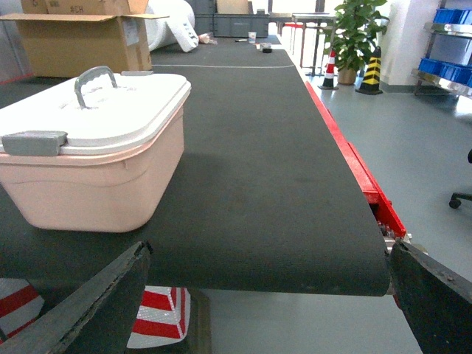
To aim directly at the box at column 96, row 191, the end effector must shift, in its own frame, down.
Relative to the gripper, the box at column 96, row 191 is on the left.
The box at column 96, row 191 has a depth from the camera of 14.6 in.
